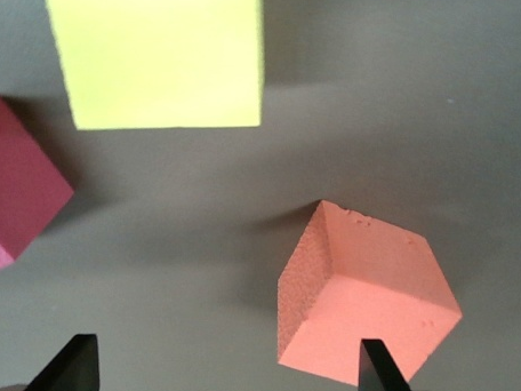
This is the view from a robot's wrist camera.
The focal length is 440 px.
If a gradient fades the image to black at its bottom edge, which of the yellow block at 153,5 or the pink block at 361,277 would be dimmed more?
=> The pink block.
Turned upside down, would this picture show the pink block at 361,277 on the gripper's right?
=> No.
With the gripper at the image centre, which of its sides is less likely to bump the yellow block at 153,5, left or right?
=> Right.
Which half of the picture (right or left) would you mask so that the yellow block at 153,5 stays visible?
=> Right.
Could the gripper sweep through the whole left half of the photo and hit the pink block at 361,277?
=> No.
